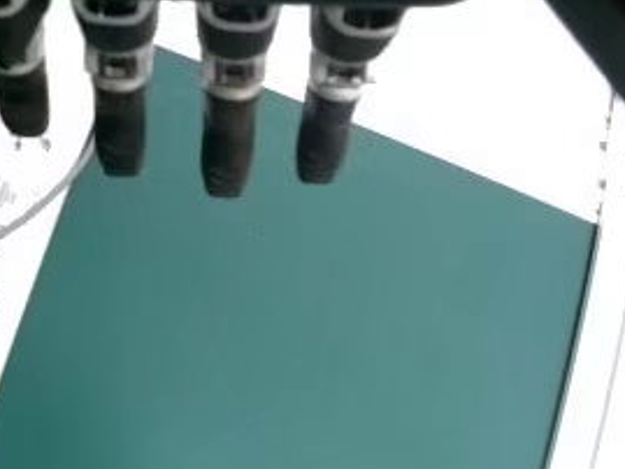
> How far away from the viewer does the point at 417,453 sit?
649 mm.
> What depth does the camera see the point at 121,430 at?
565 mm.
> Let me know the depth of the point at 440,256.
685 mm.
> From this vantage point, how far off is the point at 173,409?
581 mm.
